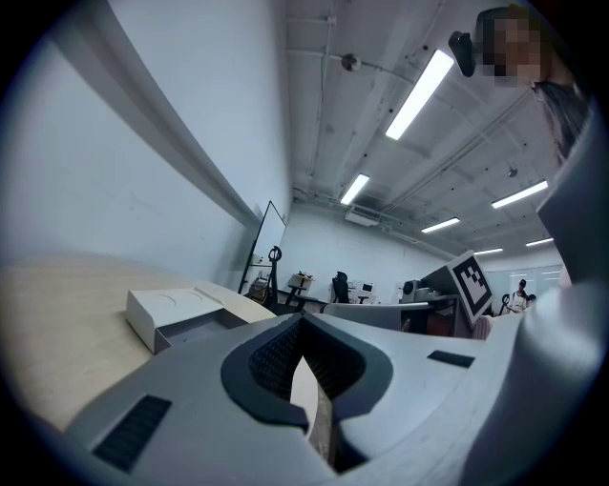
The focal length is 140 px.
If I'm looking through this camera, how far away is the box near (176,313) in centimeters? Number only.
24
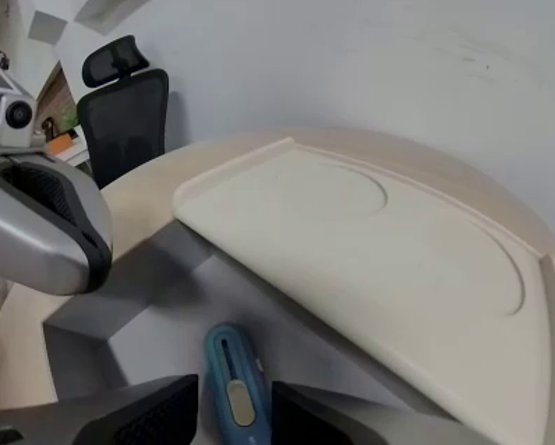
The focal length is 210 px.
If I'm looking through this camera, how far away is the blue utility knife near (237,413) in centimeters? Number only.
7
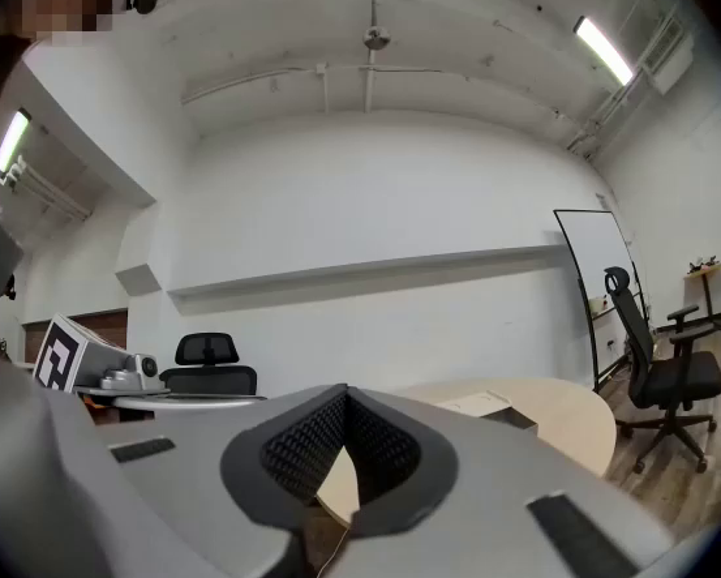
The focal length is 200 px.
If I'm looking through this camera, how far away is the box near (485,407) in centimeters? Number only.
47
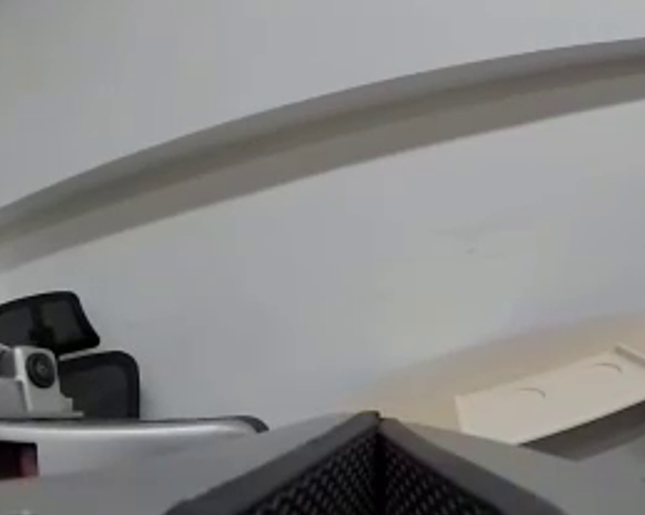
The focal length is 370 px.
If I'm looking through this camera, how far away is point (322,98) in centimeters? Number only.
88
